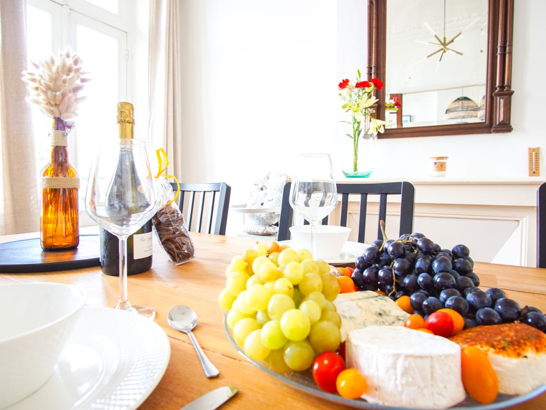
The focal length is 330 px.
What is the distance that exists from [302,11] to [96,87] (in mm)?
2032

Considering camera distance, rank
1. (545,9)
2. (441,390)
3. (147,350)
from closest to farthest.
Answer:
(441,390) < (147,350) < (545,9)

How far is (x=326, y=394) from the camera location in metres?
0.25

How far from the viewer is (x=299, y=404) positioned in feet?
0.96

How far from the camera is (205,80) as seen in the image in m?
3.53

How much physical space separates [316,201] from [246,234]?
6.29 feet

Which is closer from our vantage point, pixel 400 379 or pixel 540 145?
pixel 400 379

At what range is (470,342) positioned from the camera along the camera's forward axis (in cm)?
29

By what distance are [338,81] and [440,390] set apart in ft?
8.65

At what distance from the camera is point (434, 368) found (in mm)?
243

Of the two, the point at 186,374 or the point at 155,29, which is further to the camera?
the point at 155,29

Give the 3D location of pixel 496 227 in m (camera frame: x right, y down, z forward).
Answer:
(1.35, 0.14, 1.94)

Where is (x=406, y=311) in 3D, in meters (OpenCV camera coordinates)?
(0.18, 0.15, 0.44)

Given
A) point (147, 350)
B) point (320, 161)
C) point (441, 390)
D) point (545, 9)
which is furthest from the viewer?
point (545, 9)

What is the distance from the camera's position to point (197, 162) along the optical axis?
3.62m

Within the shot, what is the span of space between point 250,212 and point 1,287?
2.10 meters

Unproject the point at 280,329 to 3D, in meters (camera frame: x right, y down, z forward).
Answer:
(0.01, 0.11, 0.30)

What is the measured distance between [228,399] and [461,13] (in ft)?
8.95

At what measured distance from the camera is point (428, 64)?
230cm

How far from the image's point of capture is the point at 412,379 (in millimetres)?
242

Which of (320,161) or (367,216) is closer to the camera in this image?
(320,161)

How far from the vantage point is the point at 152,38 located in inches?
129

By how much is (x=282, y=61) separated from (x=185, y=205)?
1.82 meters
